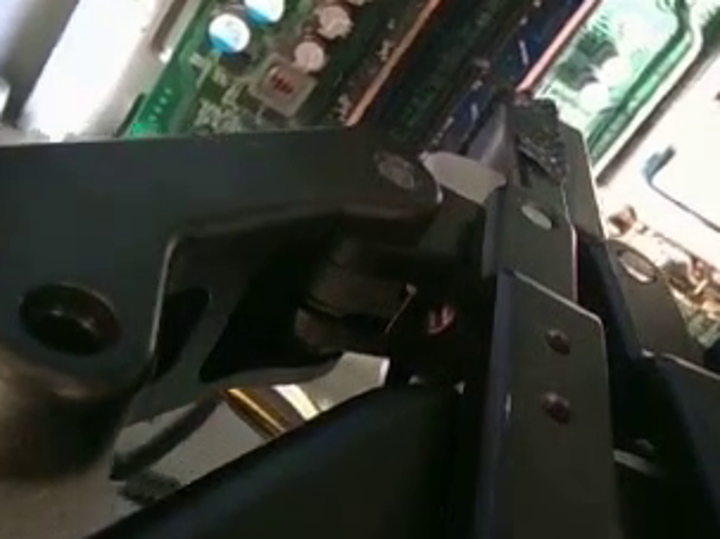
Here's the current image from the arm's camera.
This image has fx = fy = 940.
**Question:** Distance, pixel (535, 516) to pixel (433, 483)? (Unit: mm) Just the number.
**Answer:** 12

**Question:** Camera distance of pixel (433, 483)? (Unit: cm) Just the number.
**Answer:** 7.9

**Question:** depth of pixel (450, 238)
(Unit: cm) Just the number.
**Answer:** 11.4

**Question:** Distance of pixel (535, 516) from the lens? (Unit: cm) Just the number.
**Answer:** 6.9

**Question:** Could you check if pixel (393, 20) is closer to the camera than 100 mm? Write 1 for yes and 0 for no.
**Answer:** 0

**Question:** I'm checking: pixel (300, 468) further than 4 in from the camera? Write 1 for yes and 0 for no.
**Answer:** 0

